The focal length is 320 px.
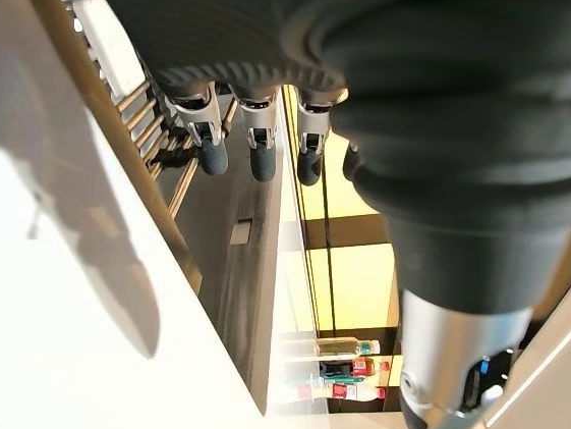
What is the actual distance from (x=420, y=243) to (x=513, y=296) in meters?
0.020

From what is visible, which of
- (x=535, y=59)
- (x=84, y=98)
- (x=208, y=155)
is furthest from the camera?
(x=208, y=155)

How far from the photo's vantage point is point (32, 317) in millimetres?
71

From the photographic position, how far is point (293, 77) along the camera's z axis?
8.1cm

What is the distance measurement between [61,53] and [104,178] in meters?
0.033

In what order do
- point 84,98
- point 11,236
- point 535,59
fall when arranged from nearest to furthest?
point 535,59
point 11,236
point 84,98

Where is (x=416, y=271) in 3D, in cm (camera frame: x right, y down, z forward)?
(2.8, 1.2, 6.7)

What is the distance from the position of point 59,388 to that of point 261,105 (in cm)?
14.1

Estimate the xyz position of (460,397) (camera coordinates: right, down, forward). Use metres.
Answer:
(0.043, 0.045, 0.075)

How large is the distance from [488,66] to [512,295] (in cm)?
4.2

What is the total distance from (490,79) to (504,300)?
1.60 inches

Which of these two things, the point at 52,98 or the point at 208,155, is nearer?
the point at 52,98

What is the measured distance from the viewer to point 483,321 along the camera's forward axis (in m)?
0.064

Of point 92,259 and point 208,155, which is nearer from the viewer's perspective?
point 92,259

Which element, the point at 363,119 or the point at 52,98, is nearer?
the point at 363,119

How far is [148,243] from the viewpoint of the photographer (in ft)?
0.383

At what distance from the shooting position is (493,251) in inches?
2.24

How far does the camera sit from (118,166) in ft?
0.345

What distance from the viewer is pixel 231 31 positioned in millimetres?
72

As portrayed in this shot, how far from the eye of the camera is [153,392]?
0.110 metres

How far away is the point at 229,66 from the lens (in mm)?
83

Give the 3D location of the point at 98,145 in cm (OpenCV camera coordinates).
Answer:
(-5.6, -2.0, 9.7)
